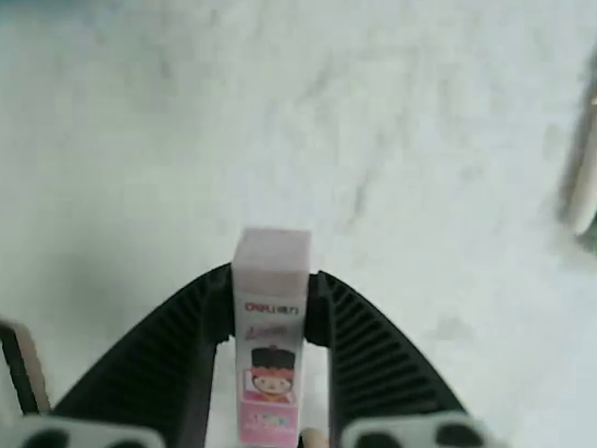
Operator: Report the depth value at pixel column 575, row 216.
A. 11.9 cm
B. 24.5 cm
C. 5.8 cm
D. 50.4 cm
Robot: B
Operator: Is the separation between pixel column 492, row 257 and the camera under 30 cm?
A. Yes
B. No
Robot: A
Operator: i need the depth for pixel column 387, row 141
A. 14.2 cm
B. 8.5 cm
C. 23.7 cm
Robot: C
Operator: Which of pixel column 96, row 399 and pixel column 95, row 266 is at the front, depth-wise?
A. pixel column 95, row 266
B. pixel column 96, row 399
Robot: B
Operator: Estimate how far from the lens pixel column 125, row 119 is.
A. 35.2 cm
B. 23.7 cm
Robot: B
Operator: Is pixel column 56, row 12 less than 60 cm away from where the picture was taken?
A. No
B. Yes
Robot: B
